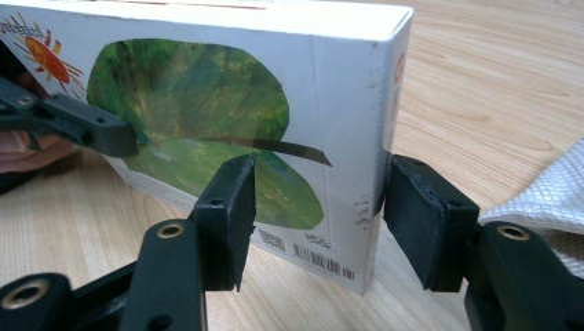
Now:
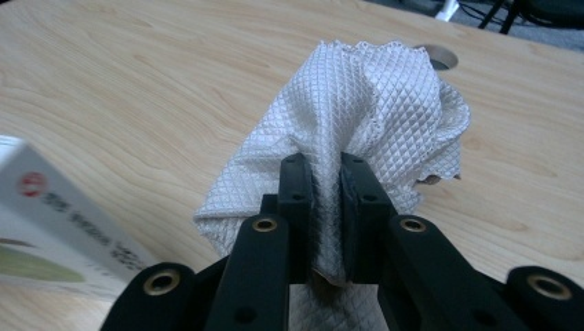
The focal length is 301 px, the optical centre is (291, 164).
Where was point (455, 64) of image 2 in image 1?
out of view
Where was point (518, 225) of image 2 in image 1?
out of view
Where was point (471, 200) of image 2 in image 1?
out of view
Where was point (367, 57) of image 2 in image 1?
out of view
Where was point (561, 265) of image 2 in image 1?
out of view
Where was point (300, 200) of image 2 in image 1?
on the gripper
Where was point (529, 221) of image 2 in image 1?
out of view
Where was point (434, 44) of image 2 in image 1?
out of view
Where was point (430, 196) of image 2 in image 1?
out of view
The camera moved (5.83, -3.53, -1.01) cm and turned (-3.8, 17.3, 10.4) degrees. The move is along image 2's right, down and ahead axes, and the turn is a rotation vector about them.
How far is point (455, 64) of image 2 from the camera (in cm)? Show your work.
In image 1: out of view, so can't triangulate
Depth ~ 30.8 cm
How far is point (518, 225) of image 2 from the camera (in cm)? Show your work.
In image 1: out of view, so can't triangulate
Depth ~ 19.4 cm
